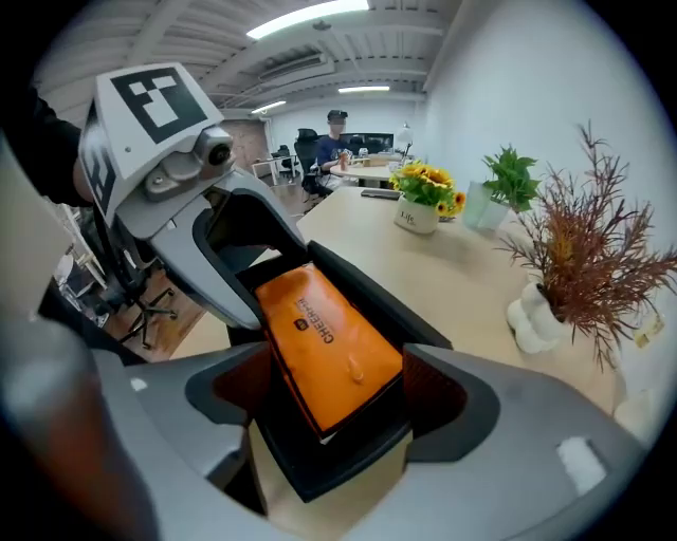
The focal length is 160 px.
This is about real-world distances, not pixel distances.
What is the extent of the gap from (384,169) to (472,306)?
1.46 meters

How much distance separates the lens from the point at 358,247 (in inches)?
14.43

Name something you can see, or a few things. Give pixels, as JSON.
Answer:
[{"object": "pack", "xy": [324, 339]}]

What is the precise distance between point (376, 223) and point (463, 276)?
0.28 metres

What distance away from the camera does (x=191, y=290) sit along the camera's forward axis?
7.0 cm

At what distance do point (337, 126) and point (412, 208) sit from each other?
1890 millimetres

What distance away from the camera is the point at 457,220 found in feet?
1.55

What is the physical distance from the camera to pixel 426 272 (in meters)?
0.29

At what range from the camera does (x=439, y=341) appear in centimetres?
11.4

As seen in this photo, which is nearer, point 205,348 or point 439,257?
point 205,348

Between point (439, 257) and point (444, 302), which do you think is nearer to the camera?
point (444, 302)

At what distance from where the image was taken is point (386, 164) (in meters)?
1.52

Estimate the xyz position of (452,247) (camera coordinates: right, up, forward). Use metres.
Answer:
(0.293, 0.050, 0.352)

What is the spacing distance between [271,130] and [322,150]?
15.680 feet

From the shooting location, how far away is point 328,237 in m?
0.41

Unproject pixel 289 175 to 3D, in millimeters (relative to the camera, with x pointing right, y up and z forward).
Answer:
(-1645, 3141, 4899)

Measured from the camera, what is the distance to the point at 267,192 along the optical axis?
0.14 m

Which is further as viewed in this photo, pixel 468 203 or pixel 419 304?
pixel 468 203
